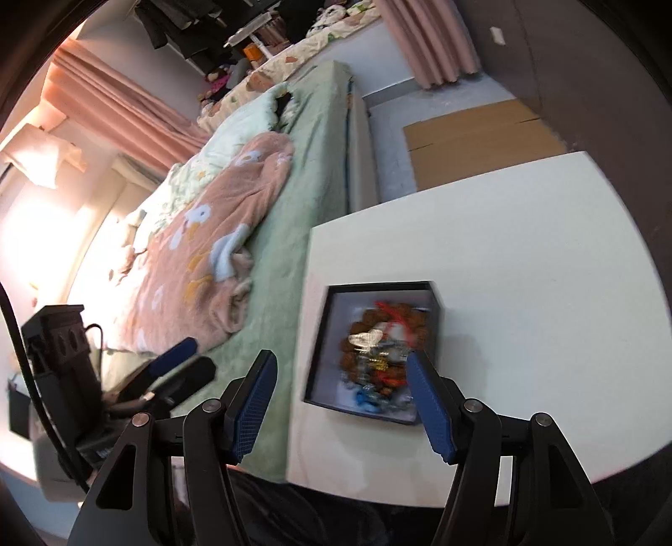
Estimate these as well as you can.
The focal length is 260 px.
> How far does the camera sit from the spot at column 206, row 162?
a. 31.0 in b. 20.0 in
a
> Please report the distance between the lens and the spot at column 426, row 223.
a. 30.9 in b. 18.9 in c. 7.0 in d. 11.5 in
d
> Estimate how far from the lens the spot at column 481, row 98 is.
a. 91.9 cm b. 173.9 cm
a
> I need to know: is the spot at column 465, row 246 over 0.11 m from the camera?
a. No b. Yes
b
